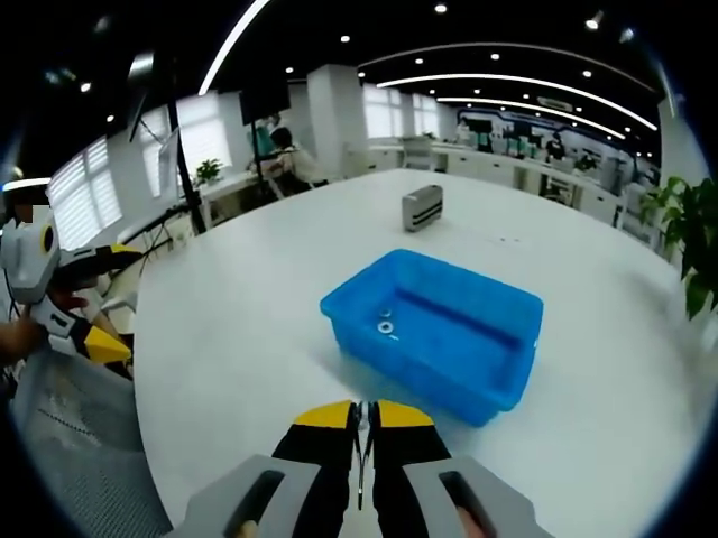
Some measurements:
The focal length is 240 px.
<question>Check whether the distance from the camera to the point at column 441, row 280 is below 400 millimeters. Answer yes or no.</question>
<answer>Yes.</answer>
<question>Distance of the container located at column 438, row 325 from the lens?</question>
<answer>231 millimeters.</answer>
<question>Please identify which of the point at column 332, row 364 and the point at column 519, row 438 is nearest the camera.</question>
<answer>The point at column 519, row 438.</answer>
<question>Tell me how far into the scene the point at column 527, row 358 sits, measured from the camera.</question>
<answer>128 millimeters.</answer>
